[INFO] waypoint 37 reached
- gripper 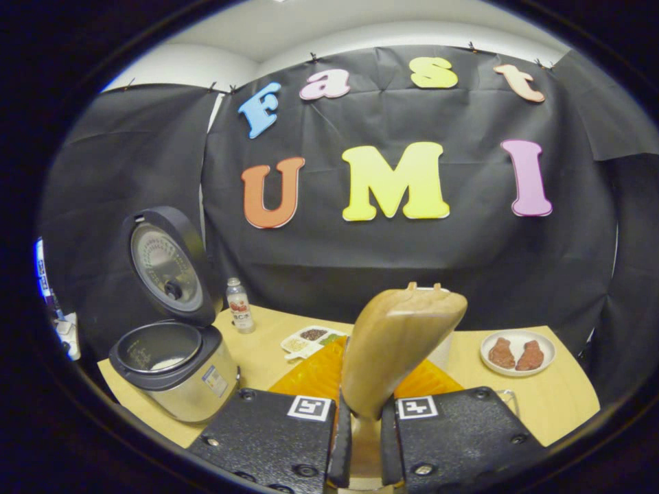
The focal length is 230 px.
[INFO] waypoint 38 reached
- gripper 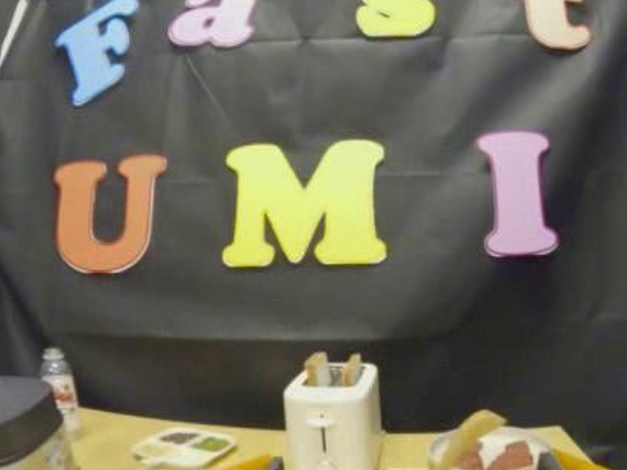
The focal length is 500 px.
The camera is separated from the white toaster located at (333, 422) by sixty-four centimetres.
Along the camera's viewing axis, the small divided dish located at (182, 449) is seventy-seven centimetres out.
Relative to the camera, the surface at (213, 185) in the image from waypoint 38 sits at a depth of one hundred twelve centimetres.
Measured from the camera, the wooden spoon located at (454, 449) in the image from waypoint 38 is forty-six centimetres away.
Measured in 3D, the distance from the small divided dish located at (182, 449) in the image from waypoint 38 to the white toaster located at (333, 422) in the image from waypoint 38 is thirty-two centimetres.
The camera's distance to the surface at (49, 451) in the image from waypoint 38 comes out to forty-six centimetres.
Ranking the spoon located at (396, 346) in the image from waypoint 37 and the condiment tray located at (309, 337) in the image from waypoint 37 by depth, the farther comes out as the condiment tray.
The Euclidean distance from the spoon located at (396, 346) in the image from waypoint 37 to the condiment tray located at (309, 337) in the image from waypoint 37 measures fifty-nine centimetres.
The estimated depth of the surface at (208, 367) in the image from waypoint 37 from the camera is twenty-six centimetres.
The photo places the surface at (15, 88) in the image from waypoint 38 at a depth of one hundred seventeen centimetres.
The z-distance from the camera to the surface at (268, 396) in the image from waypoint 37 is six centimetres.
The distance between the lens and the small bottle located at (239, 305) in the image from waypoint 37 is sixty centimetres.
